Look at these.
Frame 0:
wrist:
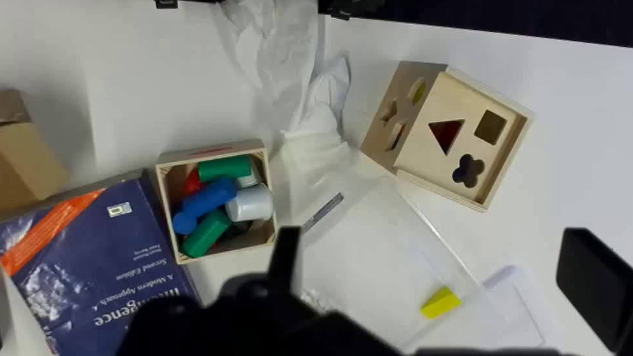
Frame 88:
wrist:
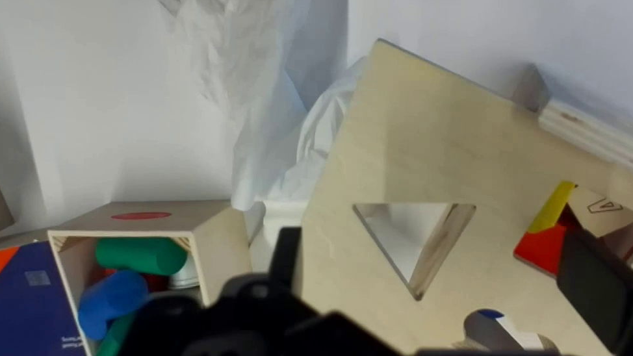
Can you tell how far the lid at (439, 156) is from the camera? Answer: 17.2 cm
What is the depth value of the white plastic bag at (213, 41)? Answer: 33.1 cm
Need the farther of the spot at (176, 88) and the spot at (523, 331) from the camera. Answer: The spot at (176, 88)
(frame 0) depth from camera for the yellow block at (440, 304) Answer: 79.2 cm
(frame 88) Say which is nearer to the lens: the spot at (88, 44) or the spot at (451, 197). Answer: The spot at (451, 197)
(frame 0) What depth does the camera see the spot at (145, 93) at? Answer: 61.5 cm
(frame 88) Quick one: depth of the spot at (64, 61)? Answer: 39.5 cm
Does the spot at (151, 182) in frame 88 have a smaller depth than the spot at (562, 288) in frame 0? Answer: No
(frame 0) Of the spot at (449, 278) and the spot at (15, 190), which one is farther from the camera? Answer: The spot at (449, 278)
